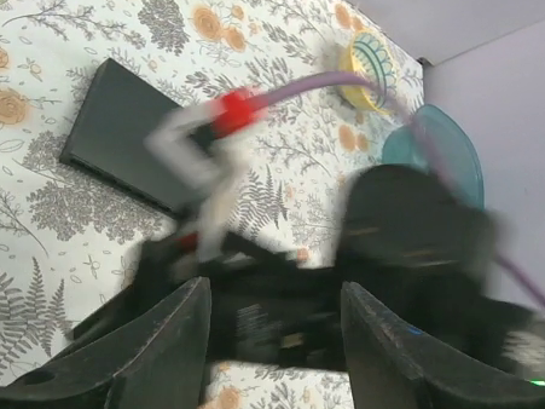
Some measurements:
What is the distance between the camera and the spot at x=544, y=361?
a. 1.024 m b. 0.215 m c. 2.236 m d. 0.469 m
b
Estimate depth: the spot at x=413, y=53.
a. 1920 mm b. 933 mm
b
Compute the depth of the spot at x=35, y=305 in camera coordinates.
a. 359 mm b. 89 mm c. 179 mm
a
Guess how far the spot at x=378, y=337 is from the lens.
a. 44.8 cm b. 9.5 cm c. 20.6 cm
b
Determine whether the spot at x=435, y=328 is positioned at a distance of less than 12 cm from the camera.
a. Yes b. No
b
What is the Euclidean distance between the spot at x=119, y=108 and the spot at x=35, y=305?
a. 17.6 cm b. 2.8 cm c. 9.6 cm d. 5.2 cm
a
